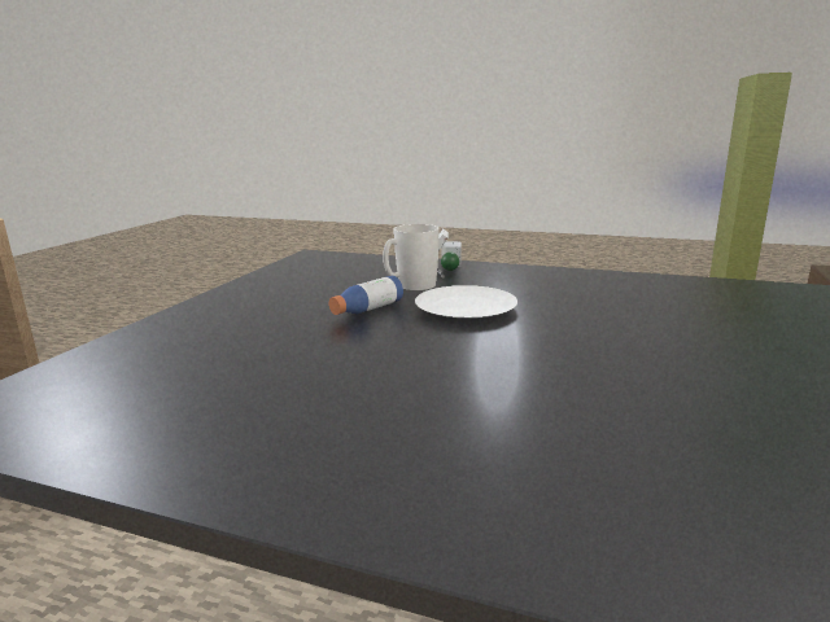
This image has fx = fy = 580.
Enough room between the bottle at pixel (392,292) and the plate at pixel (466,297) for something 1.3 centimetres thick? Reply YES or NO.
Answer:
YES
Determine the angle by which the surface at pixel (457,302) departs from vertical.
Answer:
89 degrees
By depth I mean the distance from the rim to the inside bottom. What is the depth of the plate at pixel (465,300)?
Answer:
1.1 centimetres
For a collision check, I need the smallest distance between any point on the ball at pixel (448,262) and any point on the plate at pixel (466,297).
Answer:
14.2 centimetres
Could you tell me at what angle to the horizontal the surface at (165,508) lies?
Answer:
1 degree
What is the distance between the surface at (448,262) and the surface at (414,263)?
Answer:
14.6 centimetres
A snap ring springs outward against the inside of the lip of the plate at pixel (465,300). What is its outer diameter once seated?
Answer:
16.9 centimetres
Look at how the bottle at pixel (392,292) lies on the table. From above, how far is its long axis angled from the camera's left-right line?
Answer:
45 degrees
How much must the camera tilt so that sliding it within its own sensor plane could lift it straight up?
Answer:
19 degrees
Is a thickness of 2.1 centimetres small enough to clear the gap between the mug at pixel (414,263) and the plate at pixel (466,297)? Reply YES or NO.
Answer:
YES
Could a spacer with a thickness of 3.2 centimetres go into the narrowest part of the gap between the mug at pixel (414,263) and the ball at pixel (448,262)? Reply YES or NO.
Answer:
YES
